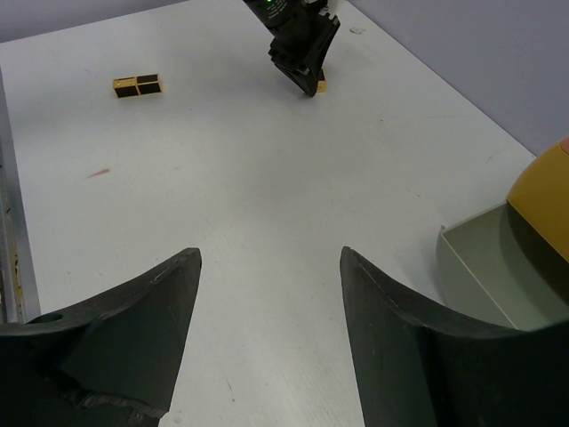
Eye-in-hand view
The distance from the camera to point 318,73 is 57 cm.
Point 94,152 sits 51 cm from the camera.
Judging by eye, point 112,42 is 67 cm from the camera.
Point 243,383 lies at roughly 35 cm from the camera.
Checking point 341,399 against point 291,279, the farther from the camera turns out to be point 291,279.
The camera depth at point 59,216 is 45 cm.
